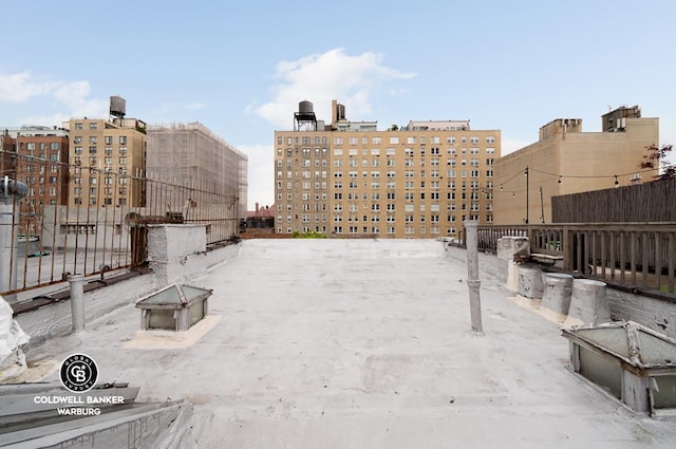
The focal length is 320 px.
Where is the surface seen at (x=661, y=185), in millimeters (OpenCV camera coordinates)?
(11337, -1369, 11289)

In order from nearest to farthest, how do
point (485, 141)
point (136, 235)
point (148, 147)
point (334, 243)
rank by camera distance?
point (136, 235), point (334, 243), point (148, 147), point (485, 141)

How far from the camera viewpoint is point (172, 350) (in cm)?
477

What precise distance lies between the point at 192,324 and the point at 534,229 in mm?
8770

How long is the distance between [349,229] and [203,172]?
41.9 meters

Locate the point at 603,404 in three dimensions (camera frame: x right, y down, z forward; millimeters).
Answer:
(2736, 1849, 3320)

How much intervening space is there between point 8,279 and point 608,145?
5749 cm

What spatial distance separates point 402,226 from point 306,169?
27.2 m

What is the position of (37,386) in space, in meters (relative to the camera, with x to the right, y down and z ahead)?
(-2.75, 1.48, 2.95)

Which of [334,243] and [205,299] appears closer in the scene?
[205,299]

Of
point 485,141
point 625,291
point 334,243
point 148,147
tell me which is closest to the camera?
point 625,291

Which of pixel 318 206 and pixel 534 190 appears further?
pixel 318 206

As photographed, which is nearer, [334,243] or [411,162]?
[334,243]

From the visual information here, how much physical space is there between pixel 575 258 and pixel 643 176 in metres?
49.2

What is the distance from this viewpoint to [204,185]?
39.9 meters

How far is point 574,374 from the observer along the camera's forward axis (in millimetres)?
3918

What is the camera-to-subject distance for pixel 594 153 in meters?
43.3

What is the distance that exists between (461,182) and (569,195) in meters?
64.3

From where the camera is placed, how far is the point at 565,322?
598 cm

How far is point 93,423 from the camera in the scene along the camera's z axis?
2414 millimetres

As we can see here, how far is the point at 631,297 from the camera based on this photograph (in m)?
5.42

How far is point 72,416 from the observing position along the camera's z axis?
2568mm

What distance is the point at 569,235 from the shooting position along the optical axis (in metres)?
7.36
